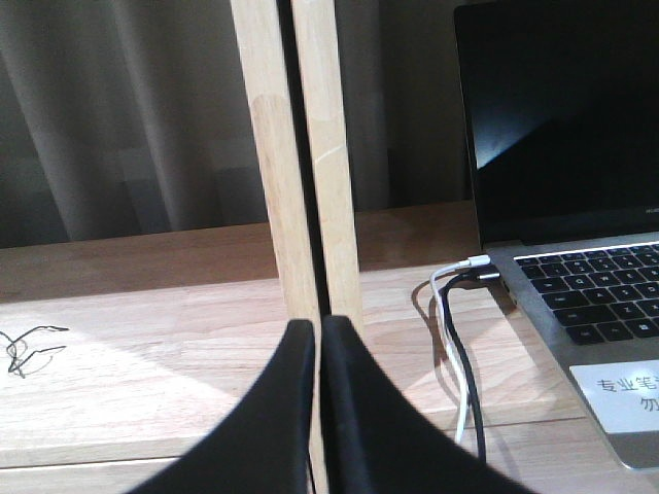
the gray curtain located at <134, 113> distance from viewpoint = 618 mm
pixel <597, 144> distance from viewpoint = 449 mm
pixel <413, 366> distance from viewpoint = 338 mm
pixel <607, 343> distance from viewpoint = 314 mm
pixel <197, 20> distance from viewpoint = 578 mm
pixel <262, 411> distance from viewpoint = 74 mm
